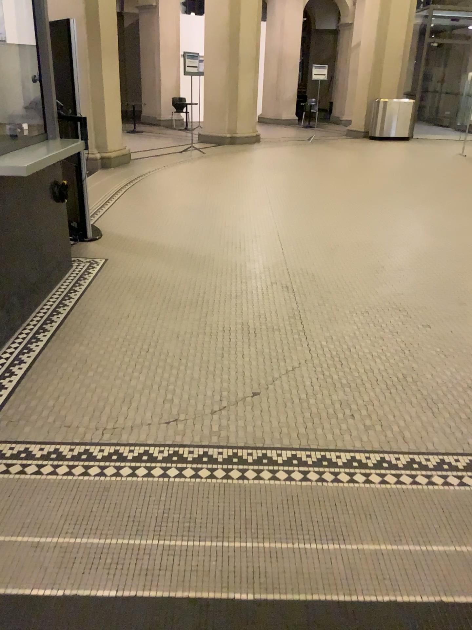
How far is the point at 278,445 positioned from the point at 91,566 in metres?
0.91

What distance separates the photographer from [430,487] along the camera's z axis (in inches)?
80.6

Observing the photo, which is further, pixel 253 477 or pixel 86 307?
pixel 86 307

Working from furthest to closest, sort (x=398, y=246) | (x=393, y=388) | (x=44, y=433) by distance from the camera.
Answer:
(x=398, y=246) → (x=393, y=388) → (x=44, y=433)

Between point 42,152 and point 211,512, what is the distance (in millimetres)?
2479

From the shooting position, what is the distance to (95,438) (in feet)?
7.40

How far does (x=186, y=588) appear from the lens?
1.61m

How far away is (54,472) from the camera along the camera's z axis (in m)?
2.06

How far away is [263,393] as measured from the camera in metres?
2.62

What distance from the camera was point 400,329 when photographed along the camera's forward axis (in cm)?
336

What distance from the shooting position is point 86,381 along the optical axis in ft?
8.74

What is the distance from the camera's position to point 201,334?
10.5 ft

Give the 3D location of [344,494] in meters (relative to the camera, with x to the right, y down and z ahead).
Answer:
(0.42, 0.71, 2.00)

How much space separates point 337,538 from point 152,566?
634mm

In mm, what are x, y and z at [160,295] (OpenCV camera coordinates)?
(-539, -92, 3740)

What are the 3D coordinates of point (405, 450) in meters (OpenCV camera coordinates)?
(0.74, 0.61, 2.25)

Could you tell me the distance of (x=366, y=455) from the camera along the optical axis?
2215 mm

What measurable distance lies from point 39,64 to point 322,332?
2.61 metres

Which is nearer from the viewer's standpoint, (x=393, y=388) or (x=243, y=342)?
(x=393, y=388)

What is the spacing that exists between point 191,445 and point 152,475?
231 mm

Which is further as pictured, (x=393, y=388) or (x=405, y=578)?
(x=393, y=388)

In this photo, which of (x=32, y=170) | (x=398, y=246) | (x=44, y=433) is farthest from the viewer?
(x=398, y=246)

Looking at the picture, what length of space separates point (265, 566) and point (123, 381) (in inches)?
50.1
